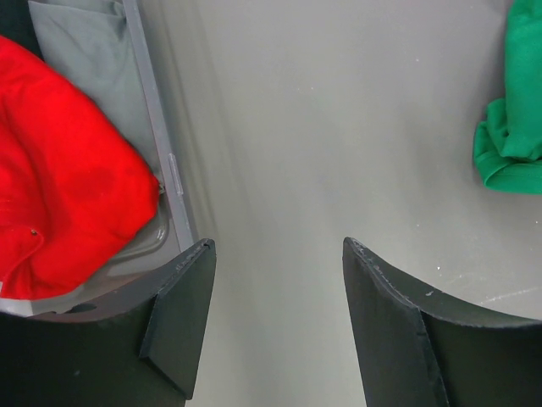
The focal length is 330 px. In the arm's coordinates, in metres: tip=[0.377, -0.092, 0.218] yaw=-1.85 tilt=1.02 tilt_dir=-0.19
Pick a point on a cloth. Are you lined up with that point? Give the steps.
Cloth: pixel (509, 137)
Where the gripper would land, going straight down: (307, 249)
Offset right in the image ≈ 0.184 m
Offset up in the image ≈ 0.098 m
Image right, in the arm's axes = (cos(yaw), sin(yaw)) = (cos(-1.85), sin(-1.85)) = (-0.276, -0.961)
Image up, in the arm's axes = (-sin(yaw), cos(yaw)) = (0.961, -0.276)
Move = offset right × image right + offset up × image up = 0.184 × (-0.276, -0.961) + 0.098 × (0.961, -0.276) = (0.043, -0.204) m
Goal = tip + move = (0.377, -0.092) + (0.043, -0.204) = (0.420, -0.296) m
Length of the move = √(0.043² + (-0.204)²) = 0.208 m
Lined up (within 0.02 m)? 0.208 ≥ 0.02, so no
